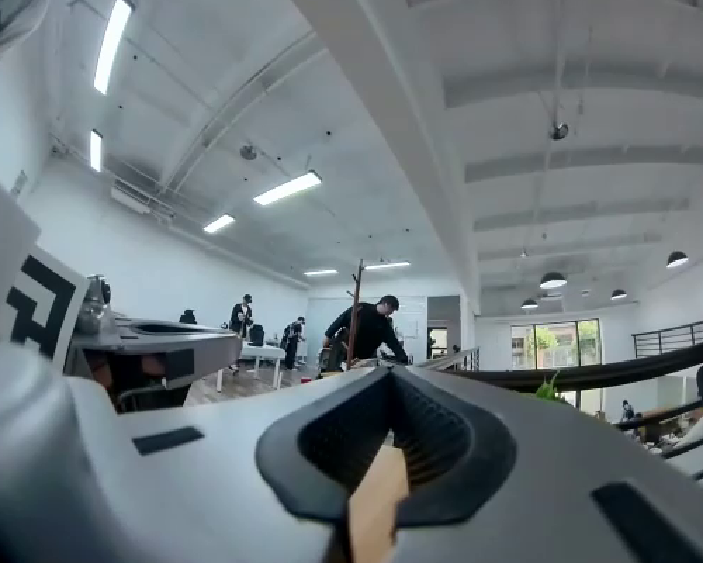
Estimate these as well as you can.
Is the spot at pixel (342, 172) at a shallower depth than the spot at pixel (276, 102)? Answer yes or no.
No.

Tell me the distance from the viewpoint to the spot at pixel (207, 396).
Roughly 2.73 meters.

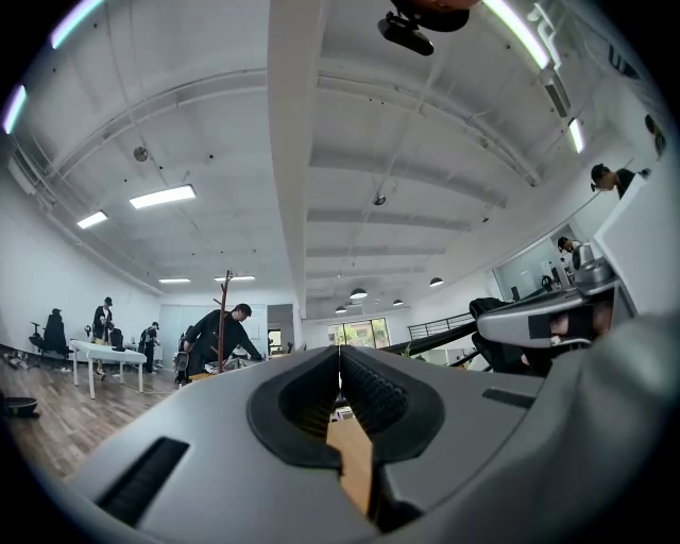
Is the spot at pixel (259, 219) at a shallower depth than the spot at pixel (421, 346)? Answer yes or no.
No.

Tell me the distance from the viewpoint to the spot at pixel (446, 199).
Roughly 3.48 meters.

